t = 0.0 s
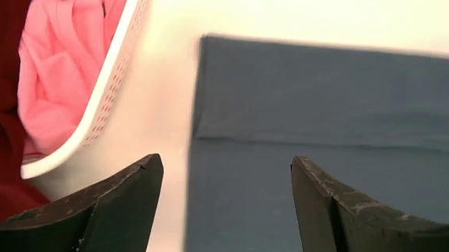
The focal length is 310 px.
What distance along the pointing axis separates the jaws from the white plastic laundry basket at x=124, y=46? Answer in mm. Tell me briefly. 169 mm or so.
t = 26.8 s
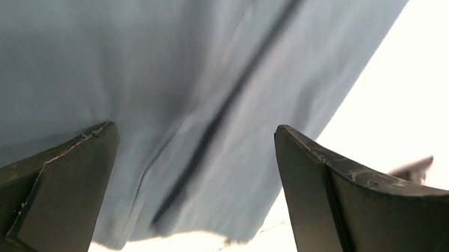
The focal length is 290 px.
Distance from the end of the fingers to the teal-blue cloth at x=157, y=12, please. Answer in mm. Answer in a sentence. It measures 60 mm.
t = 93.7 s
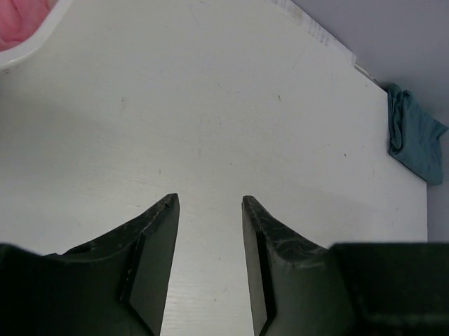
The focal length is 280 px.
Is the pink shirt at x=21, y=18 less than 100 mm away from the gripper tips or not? No
